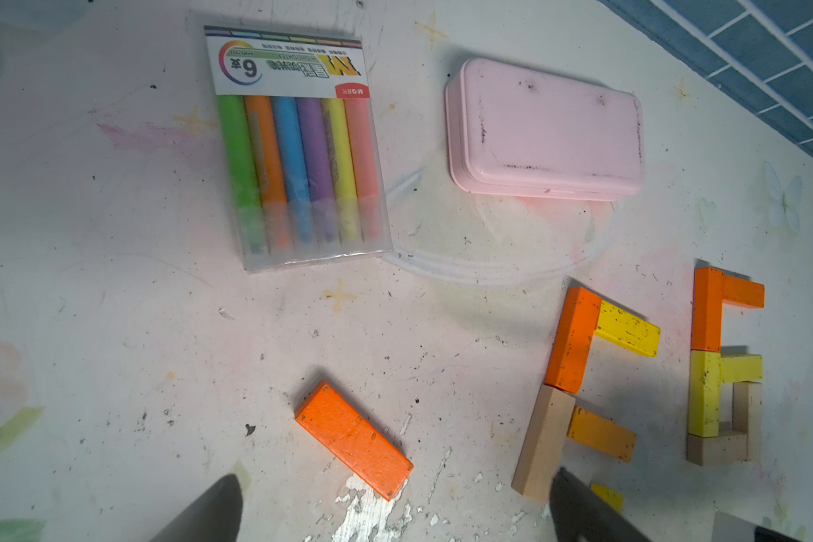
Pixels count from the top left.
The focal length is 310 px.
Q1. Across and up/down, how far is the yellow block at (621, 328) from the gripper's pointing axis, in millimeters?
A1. 219 millimeters right and 73 millimeters down

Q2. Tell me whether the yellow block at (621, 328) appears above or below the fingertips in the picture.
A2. Above

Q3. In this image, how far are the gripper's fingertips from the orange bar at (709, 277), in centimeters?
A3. 45 centimeters

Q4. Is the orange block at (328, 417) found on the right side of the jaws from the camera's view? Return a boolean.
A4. False

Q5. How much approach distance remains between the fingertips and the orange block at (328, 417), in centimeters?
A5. 9 centimeters

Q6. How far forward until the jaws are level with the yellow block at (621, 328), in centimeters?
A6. 20 centimeters

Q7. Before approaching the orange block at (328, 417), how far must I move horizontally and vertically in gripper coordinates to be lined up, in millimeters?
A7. 44 millimeters left and 70 millimeters down

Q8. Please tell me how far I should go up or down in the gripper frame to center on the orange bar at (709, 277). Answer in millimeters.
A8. 52 millimeters down

